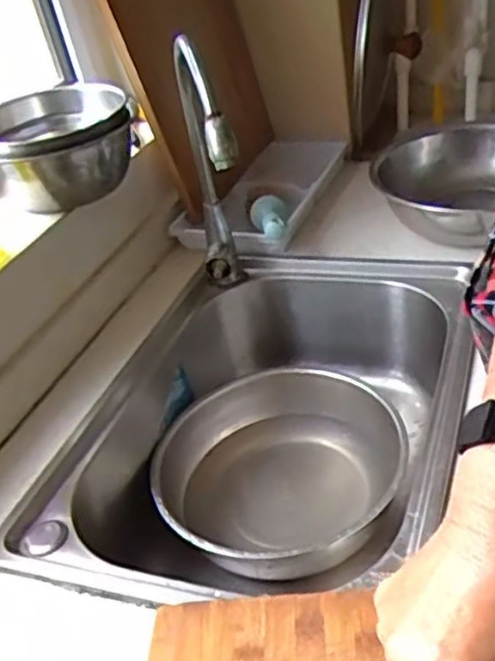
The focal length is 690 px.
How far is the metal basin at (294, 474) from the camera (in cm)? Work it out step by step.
Endpoints: (149, 474), (402, 474)
Physical size ≈ 29.8 cm
Size in pixels = 402 - 149 = 253 px
Depth = focal length * physical size / size in pixels = 690 * 29.8 / 253 = 81.3 cm
